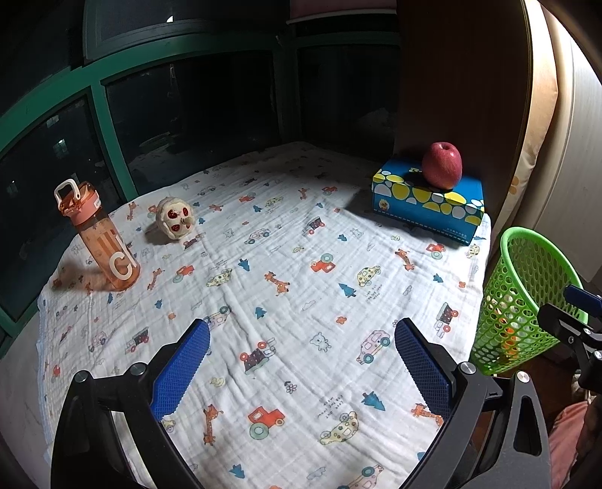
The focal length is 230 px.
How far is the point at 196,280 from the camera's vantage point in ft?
1.177

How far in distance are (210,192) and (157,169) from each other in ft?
0.578

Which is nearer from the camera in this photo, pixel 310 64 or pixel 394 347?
pixel 394 347

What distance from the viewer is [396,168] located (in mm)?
421

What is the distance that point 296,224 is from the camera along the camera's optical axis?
44.7 centimetres

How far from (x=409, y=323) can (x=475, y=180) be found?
0.464 meters

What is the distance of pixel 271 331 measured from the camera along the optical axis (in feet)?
0.942

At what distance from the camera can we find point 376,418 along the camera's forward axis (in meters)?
0.192

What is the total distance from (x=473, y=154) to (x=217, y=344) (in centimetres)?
59.5

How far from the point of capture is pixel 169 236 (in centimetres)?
42.1

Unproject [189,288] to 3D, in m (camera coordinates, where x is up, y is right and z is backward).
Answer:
(-0.054, -0.181, -0.346)

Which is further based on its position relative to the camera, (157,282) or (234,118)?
(234,118)

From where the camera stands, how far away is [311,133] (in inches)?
31.16

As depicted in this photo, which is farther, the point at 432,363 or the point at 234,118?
the point at 234,118

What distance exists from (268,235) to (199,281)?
0.153m

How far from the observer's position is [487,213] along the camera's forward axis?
0.407 metres

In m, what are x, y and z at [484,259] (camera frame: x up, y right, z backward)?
(-0.006, 0.331, -0.320)

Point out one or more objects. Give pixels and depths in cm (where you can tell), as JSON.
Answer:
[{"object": "red apple", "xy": [441, 164], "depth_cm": 31.5}, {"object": "white cloth", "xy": [301, 271], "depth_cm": 35.9}, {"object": "orange water bottle", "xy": [99, 237]}]
